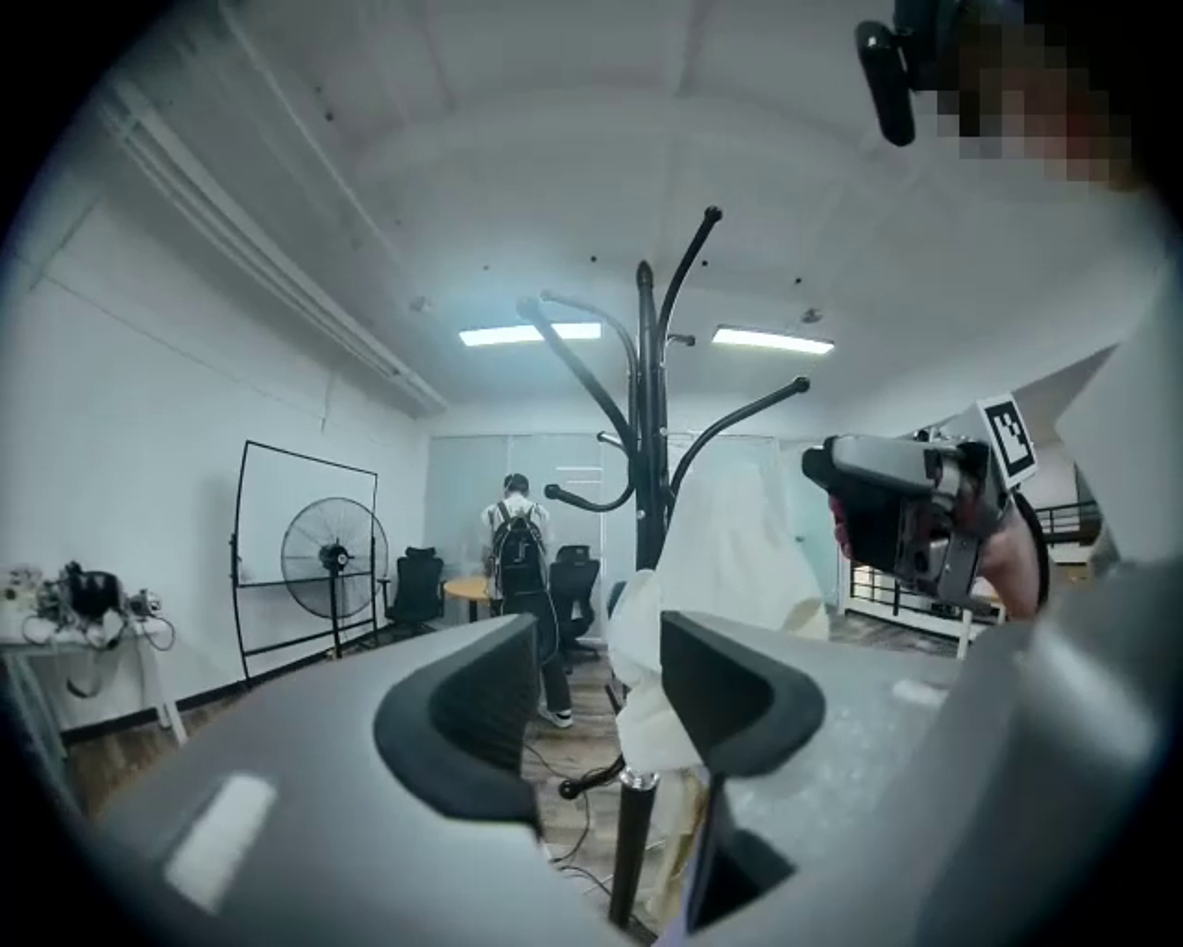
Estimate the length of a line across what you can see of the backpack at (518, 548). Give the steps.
Real span ≈ 46.3 cm
Edges: (518, 513), (518, 592)
Span in the image = 592 - 513 = 79 px
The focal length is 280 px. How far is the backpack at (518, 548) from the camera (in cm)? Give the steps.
Depth = focal length × real span / span in the image = 280 × 46.3 / 79 = 164.1 cm
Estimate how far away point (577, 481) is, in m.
2.994
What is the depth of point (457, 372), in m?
3.207
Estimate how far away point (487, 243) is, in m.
1.934
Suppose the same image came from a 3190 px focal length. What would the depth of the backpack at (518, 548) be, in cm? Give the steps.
Depth = focal length × real span / span in the image = 3190 × 46.3 / 79 = 1869.6 cm
